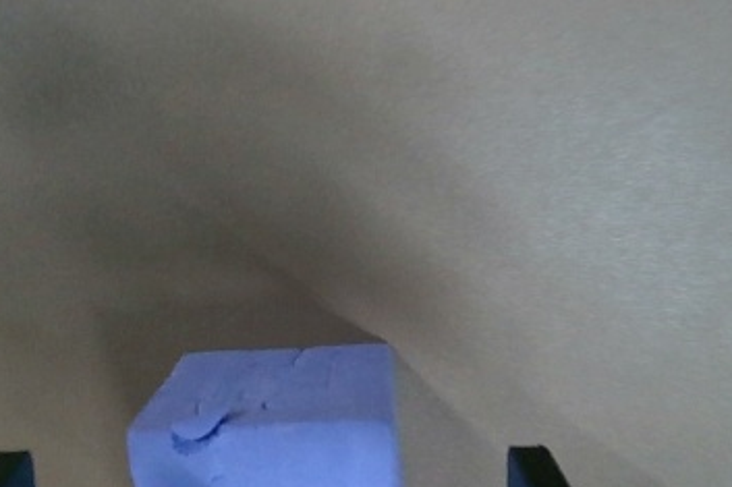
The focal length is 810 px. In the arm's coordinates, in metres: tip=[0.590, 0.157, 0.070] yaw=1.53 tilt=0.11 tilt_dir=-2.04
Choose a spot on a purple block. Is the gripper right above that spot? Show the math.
Purple block: pixel (264, 452)
Going straight down, the gripper lands at: (275, 452)
Offset right in the image ~ -0.002 m
Offset up in the image ~ 0.000 m
Image right, in the arm's axes = (cos(yaw), sin(yaw)) = (cos(1.53), sin(1.53)) = (0.041, 0.999)
Image up, in the arm's axes = (-sin(yaw), cos(yaw)) = (-0.999, 0.041)
Move = offset right * image right + offset up * image up = -0.002 * (0.041, 0.999) + 0.000 * (-0.999, 0.041) = (0.000, -0.002) m
Target = tip + move = (0.590, 0.157) + (0.000, -0.002) = (0.590, 0.155) m
Length of the move = sqrt(0.000**2 + (-0.002)**2) = 0.002 m
Lined up (within 0.02 m)? 0.002 < 0.02, so yes
